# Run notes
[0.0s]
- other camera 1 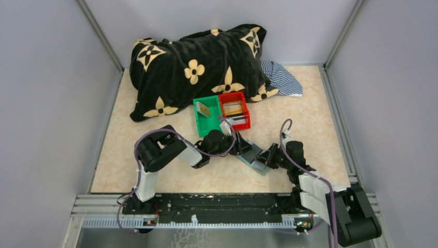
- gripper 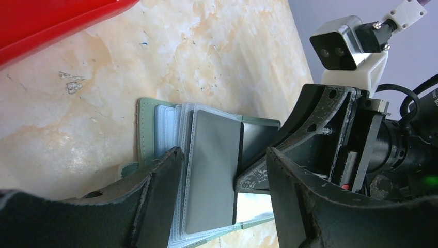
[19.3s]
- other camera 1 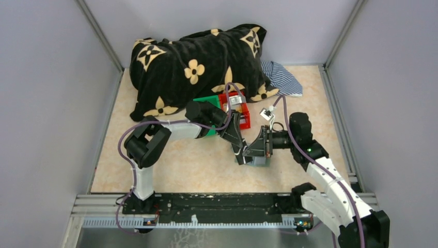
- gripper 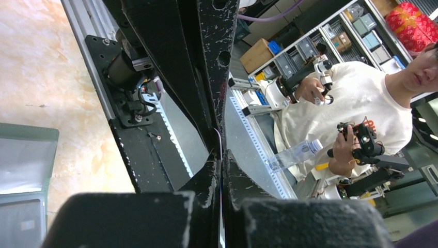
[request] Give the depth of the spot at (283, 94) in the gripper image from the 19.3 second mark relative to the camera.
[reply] approximately 105.6cm
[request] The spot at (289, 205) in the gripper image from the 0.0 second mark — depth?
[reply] approximately 9.8cm
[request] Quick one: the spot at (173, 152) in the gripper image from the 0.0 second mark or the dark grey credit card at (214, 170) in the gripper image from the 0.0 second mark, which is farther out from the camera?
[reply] the dark grey credit card at (214, 170) in the gripper image from the 0.0 second mark
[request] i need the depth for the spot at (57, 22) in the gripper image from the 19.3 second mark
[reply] approximately 39.2cm
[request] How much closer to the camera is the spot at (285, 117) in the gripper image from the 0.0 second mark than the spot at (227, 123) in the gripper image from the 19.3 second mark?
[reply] 35.9cm
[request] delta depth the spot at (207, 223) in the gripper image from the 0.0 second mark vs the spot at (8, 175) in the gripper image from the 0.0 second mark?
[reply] approximately 6.9cm
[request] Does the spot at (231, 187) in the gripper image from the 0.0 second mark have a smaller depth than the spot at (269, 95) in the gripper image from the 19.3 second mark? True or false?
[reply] true
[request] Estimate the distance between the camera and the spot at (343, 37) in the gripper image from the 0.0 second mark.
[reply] approximately 18.3cm
